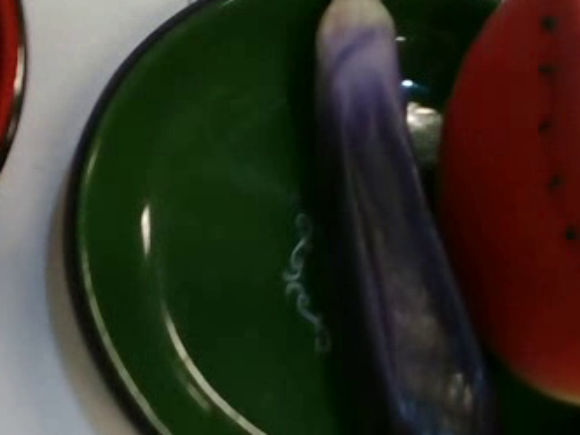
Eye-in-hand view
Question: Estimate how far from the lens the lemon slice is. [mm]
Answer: I can't spot any lemon slice.

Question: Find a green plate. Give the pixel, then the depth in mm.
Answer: column 187, row 297, 378 mm

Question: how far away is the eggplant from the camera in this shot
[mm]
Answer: 357 mm.

